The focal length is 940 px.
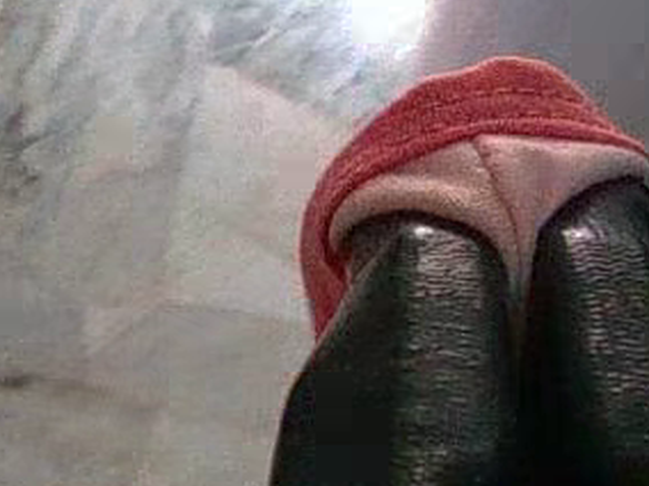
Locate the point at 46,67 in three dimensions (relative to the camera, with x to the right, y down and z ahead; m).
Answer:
(-0.335, -0.216, 1.156)

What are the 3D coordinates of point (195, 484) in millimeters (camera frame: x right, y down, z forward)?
(-106, 203, 821)

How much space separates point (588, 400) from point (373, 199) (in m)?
0.026

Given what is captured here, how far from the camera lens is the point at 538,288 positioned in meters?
0.072

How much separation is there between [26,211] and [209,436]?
1.099ft

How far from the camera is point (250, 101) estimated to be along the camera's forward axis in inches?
43.59

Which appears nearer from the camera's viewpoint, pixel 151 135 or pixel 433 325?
pixel 433 325

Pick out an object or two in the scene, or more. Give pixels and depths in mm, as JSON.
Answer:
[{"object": "red-pink cloth", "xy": [471, 140], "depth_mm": 81}]

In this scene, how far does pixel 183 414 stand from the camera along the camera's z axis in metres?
0.861

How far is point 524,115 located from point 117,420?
819mm

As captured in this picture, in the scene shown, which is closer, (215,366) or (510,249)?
(510,249)

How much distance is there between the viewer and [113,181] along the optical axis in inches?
40.64

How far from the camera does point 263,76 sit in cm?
113.4

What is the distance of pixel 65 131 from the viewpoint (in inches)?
42.67

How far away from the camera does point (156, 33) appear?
119.4cm

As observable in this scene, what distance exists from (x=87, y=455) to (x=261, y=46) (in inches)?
21.87

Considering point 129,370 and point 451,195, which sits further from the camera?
point 129,370

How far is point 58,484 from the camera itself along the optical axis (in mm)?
829
